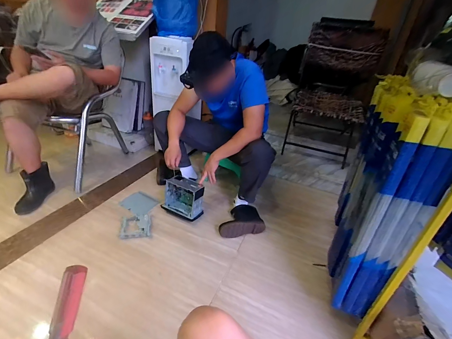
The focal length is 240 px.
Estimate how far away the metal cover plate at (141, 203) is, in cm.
133.8
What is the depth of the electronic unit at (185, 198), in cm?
126.5
